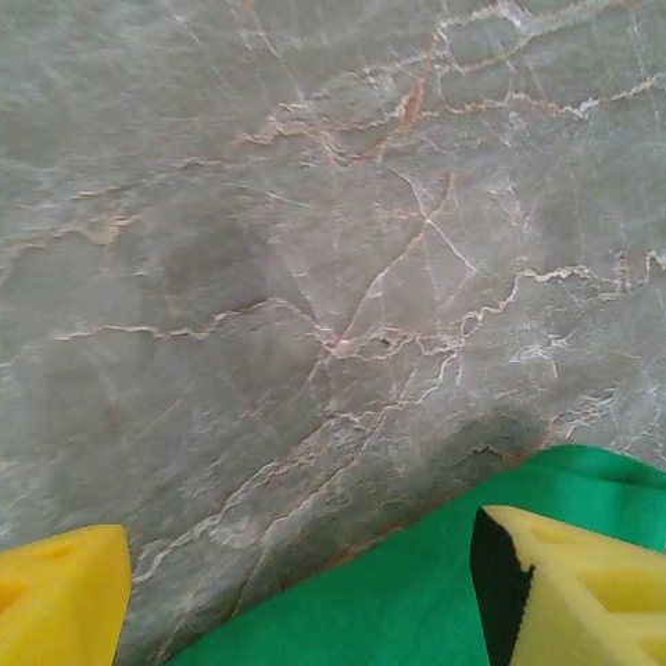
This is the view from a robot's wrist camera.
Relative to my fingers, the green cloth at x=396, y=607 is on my right.
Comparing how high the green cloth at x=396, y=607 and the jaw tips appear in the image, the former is lower.
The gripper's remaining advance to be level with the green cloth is 0.6 cm.
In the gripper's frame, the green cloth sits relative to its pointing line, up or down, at 2.5 cm down.
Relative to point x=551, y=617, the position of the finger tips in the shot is higher.
